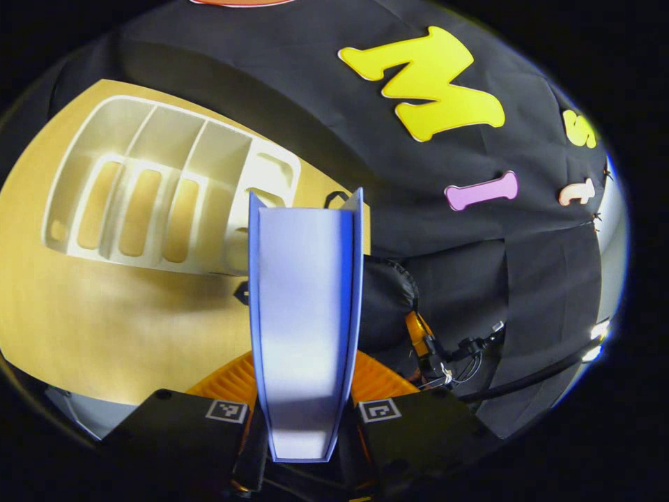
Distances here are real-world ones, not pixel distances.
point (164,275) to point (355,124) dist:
545 mm
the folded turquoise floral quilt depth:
not found
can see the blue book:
yes
